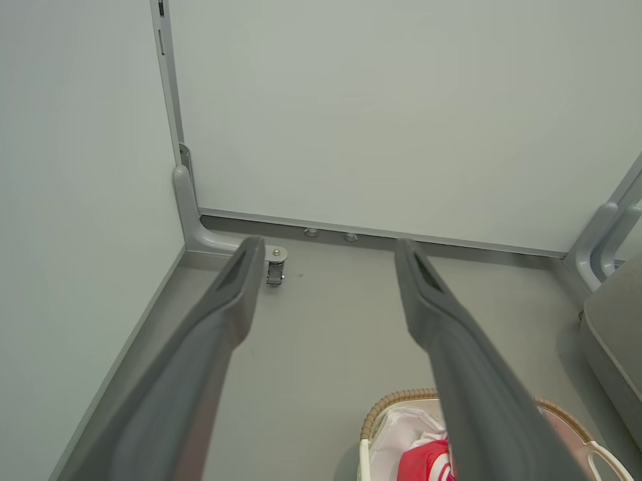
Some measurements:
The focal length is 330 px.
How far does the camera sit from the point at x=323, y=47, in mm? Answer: Its depth is about 515mm.
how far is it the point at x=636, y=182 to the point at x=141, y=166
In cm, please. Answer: Close to 93.6cm.
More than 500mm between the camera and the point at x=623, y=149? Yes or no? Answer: yes
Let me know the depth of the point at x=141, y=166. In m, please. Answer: The point at x=141, y=166 sits about 0.429m away.
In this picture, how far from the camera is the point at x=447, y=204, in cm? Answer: Its depth is about 70.3cm.
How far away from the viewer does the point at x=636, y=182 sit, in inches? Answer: It's roughly 26.2in from the lens.
